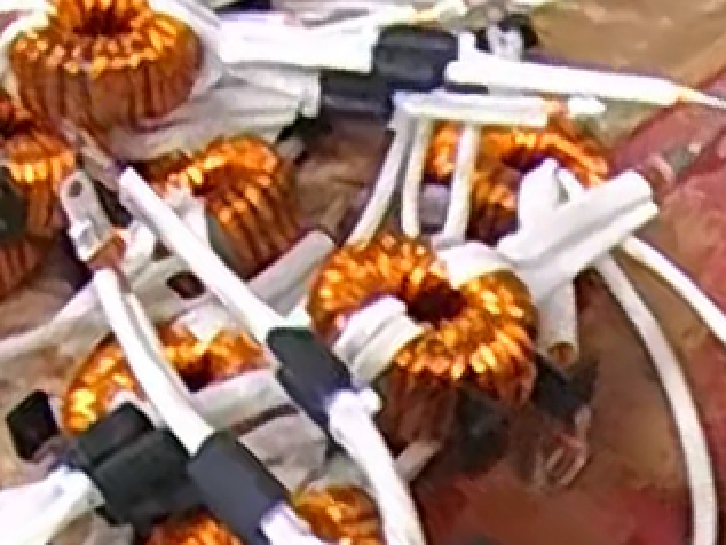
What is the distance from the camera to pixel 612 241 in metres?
0.62

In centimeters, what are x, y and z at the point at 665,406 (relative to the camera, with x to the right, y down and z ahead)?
(11.0, 4.8, 59.4)

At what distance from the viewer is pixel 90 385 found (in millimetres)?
564

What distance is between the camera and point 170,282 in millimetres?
616

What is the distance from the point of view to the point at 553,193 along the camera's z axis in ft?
2.12

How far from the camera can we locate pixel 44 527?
464 millimetres

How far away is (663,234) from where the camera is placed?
0.69 metres

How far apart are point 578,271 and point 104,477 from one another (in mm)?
220

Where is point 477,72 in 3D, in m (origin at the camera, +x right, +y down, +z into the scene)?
(0.046, -0.081, 0.645)

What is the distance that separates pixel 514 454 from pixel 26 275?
0.755 feet

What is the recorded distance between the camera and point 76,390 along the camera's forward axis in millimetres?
561

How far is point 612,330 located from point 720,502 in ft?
0.31

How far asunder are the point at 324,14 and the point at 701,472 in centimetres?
28.0

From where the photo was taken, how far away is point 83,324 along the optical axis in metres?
0.53

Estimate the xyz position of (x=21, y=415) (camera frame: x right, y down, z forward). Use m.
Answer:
(-0.119, 0.050, 0.559)

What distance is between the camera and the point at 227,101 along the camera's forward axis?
67.6cm
